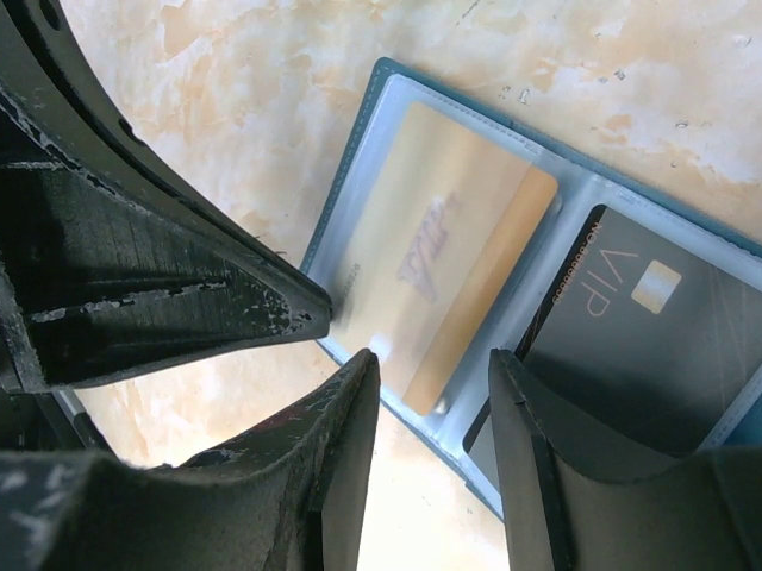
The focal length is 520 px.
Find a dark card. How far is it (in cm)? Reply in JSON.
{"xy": [651, 338], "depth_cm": 12.6}
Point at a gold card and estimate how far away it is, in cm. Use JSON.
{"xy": [462, 196], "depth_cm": 15.3}
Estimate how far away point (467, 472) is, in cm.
16.5
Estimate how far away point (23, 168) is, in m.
0.119
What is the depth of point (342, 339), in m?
0.183
